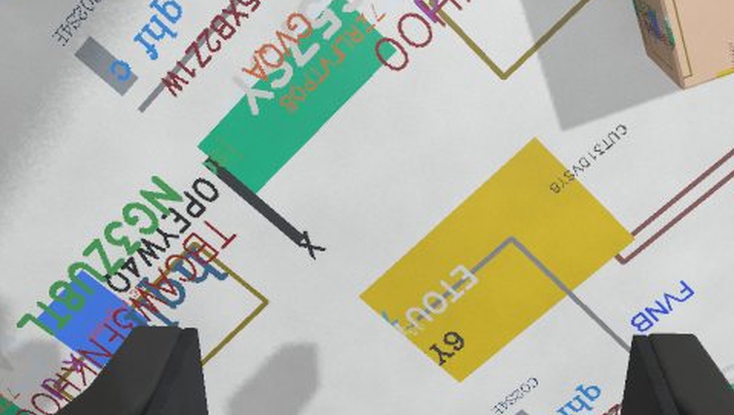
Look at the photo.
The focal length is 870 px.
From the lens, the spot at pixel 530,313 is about 11 in away.
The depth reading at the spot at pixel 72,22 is 10 in.
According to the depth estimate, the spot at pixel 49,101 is 11 in from the camera.
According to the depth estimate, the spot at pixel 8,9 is 10 in from the camera.
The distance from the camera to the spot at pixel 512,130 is 10 in.
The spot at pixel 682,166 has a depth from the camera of 10 in.
